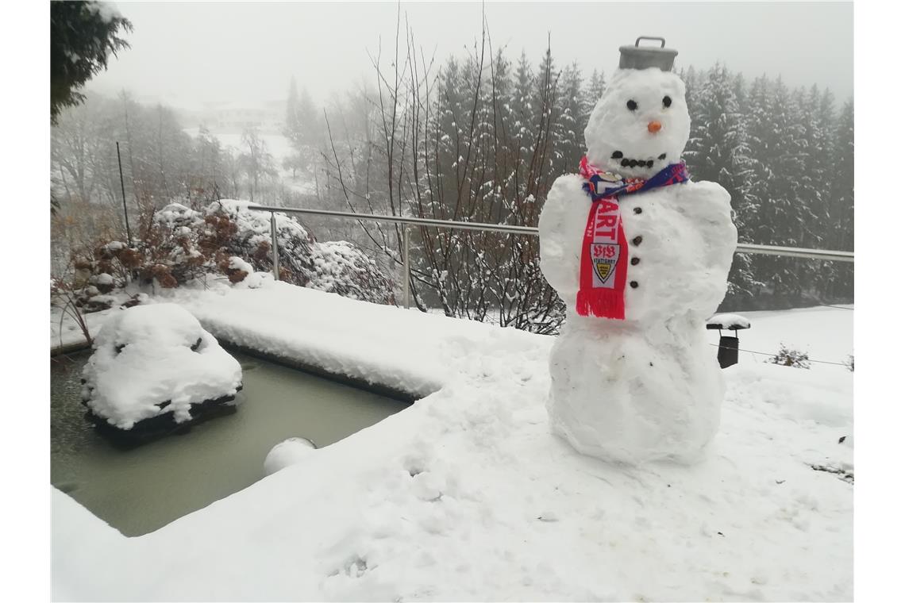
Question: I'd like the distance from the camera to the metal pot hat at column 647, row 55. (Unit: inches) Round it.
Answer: 89 inches

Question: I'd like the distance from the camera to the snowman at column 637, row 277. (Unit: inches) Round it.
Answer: 89 inches

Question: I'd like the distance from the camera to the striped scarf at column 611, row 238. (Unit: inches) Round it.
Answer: 88 inches

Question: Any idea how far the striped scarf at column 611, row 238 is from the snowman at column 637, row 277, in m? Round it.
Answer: 0.18 meters

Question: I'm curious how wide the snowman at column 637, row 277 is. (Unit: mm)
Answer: 715 millimeters

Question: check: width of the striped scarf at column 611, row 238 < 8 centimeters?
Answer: no

